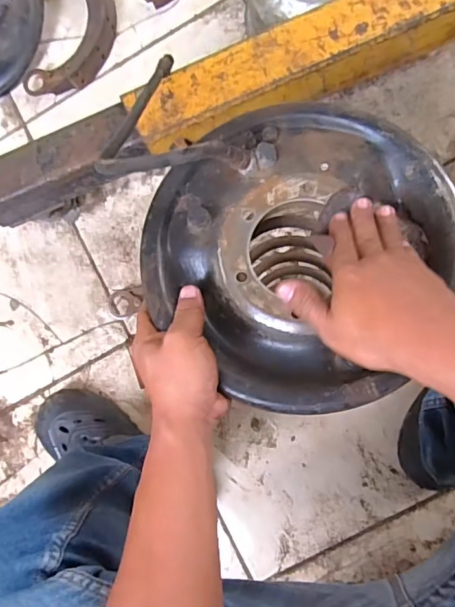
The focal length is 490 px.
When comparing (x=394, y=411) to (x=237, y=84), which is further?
(x=394, y=411)

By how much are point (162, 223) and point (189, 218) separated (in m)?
0.03

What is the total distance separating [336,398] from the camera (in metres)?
0.37

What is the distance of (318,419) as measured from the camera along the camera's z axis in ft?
2.24

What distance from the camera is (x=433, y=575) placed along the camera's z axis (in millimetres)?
333

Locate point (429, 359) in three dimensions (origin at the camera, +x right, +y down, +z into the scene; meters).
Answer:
(0.121, 0.034, 0.285)

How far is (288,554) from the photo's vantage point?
0.66m

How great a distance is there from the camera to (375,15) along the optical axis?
0.58 metres

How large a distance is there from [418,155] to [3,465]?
723 millimetres

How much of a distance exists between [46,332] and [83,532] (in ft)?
1.39

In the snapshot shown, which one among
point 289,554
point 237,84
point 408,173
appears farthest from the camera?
point 289,554

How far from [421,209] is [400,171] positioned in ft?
0.12

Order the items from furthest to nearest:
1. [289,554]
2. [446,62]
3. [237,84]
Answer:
[446,62] → [289,554] → [237,84]

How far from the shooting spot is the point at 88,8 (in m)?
0.82

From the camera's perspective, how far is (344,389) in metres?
0.37

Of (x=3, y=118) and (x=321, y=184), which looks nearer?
(x=321, y=184)

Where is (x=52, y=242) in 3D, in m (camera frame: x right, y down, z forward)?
(-0.275, -0.093, 0.791)

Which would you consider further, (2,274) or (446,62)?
(2,274)

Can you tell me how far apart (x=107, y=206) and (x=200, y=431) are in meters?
0.53

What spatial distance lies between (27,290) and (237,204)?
486mm

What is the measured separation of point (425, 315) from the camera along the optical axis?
11.52 inches

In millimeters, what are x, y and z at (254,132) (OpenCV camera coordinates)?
(24, -148, 441)

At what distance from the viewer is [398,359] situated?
0.986 feet
